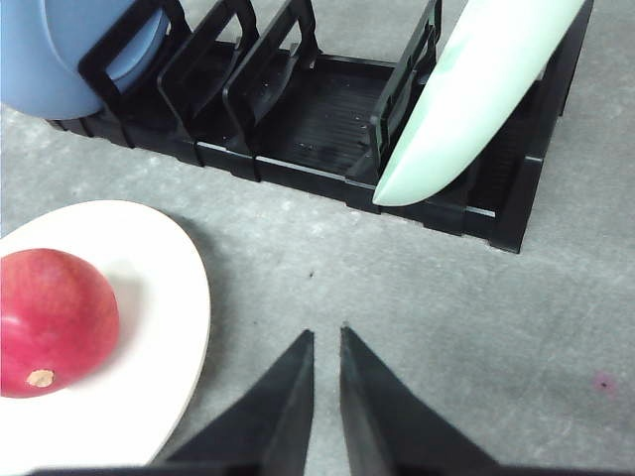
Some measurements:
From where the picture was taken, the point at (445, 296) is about 245 millimetres away.
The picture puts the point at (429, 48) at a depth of 280 millimetres.
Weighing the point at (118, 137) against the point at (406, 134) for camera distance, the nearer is the point at (406, 134).
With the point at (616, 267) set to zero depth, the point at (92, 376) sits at 35 millimetres.
